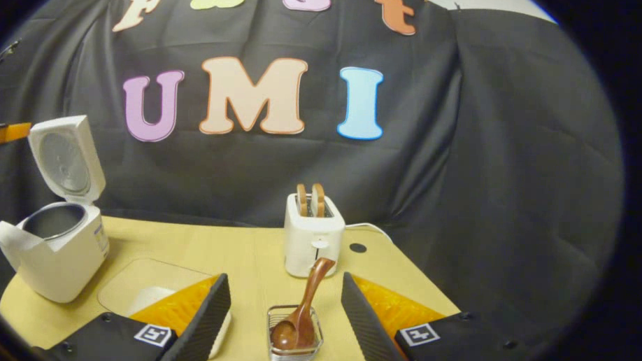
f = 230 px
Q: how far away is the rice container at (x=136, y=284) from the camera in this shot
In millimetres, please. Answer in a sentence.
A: The rice container at (x=136, y=284) sits about 319 mm away.
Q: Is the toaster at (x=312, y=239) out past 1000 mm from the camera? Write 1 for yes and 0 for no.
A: 0
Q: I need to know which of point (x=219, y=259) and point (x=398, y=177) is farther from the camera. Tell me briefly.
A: Point (x=398, y=177).
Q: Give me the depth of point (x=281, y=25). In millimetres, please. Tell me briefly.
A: Approximately 639 mm.
